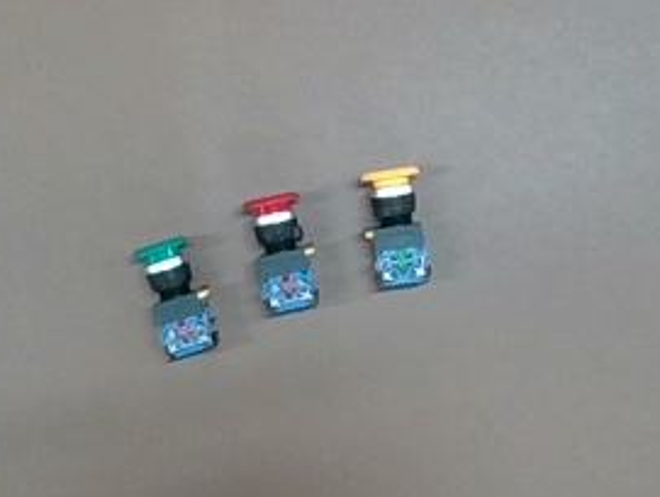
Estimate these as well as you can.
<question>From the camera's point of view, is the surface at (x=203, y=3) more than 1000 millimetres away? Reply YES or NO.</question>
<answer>NO</answer>
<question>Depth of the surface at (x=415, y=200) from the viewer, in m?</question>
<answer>Maybe 0.620 metres.</answer>
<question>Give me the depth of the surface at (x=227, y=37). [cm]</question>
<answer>Estimated at 64.3 centimetres.</answer>
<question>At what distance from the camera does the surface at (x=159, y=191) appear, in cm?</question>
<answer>64.8 centimetres or so.</answer>
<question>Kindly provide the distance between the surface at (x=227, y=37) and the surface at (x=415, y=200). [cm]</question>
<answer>16.9 centimetres or so.</answer>
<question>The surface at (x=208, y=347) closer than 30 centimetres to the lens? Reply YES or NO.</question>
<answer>NO</answer>
